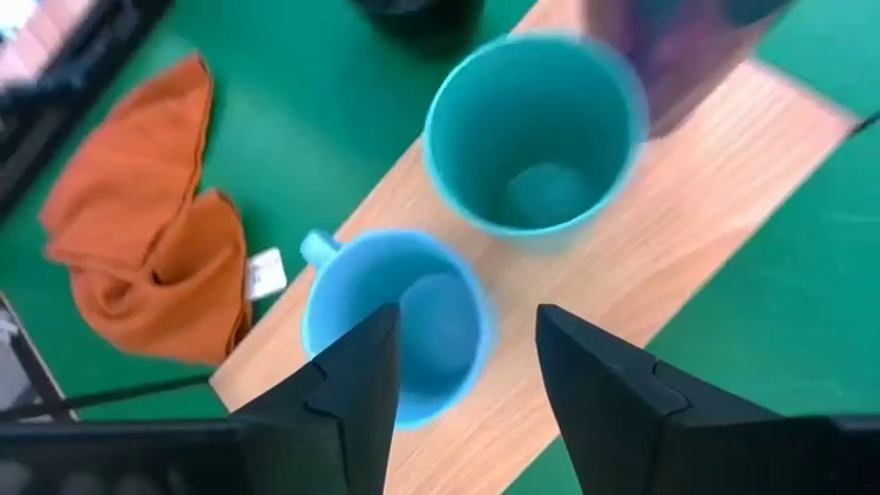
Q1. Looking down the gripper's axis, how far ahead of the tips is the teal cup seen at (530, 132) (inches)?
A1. 5.7

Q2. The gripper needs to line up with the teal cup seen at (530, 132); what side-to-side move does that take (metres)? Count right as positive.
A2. 0.037

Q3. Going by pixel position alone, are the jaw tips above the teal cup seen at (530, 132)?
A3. no

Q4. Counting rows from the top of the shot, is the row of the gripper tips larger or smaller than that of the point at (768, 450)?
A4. smaller

